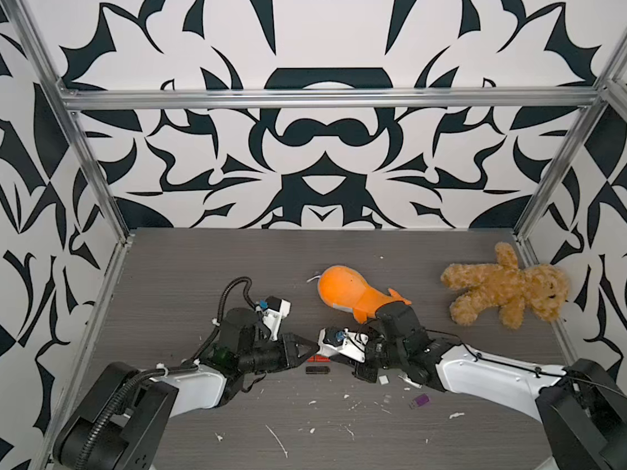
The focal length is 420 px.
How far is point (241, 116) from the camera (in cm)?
99.0
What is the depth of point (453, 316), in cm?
99.8
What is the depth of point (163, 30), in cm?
84.0
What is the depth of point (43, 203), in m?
0.907
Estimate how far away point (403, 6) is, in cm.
81.5
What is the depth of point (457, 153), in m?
1.077
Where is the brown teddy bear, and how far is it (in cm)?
(540, 290), 100.0 cm
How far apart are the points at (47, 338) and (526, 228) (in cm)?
128.1
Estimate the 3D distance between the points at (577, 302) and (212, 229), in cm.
98.4
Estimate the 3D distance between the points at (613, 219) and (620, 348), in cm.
27.7
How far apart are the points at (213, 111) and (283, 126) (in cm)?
16.6
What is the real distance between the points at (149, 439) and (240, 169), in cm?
79.7
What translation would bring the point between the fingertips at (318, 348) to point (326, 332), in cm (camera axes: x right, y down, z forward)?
1.1, -4.7, -10.4
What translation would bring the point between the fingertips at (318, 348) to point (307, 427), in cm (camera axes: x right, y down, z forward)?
-2.3, 16.5, 0.3
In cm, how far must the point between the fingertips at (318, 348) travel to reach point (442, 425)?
30.3
